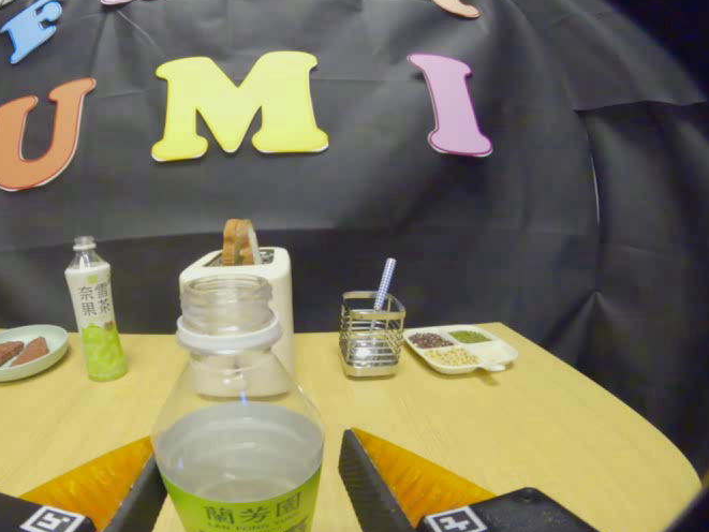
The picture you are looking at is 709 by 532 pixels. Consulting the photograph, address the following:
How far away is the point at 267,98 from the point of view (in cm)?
58.1

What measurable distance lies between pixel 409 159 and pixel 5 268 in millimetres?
893

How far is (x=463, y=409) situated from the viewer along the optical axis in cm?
35.3

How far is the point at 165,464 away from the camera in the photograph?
87 mm

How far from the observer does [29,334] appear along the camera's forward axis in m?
0.382

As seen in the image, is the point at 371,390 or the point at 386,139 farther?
the point at 386,139

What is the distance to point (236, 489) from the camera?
8.5cm

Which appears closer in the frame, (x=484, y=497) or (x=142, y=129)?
(x=484, y=497)

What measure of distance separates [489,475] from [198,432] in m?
0.272

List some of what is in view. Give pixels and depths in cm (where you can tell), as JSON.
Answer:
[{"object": "straw", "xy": [385, 283], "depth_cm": 50.5}, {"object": "uncapped clear bottle", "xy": [239, 467]}, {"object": "divided snack dish", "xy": [461, 348], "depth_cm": 50.0}]

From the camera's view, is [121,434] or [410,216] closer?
[121,434]

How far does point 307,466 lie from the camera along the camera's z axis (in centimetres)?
10.0

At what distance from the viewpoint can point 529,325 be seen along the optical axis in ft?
2.476

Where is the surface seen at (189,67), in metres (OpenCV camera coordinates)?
(-0.292, -0.488, 0.537)

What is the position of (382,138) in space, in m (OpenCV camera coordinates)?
(0.068, -0.282, 0.633)

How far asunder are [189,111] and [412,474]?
2.291ft

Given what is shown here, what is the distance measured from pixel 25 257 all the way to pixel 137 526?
29.03 inches

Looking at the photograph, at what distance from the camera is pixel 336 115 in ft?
2.010
